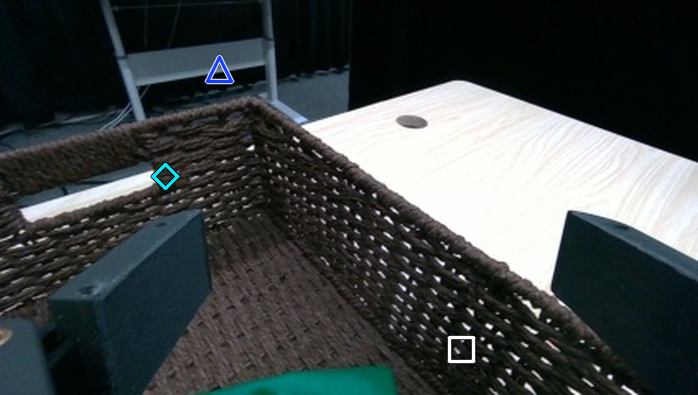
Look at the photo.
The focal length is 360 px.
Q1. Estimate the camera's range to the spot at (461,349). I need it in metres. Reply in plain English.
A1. 0.199 metres.

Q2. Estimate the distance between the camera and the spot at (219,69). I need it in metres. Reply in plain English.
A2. About 1.963 metres.

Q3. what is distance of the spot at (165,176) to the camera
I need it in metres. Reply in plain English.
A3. Roughly 0.277 metres.

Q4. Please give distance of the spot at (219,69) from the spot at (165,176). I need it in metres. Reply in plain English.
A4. It's about 1.908 metres.

